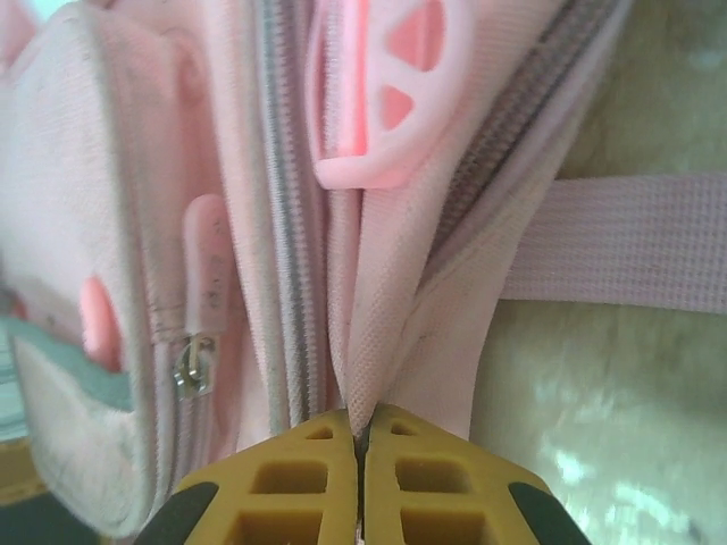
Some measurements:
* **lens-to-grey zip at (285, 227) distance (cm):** 8.5
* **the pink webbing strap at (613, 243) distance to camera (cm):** 8.9
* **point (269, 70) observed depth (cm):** 7.8
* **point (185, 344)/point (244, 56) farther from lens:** point (185, 344)
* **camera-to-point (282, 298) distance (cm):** 9.0
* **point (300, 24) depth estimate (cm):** 7.6
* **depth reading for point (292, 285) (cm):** 8.8
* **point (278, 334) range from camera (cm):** 9.3
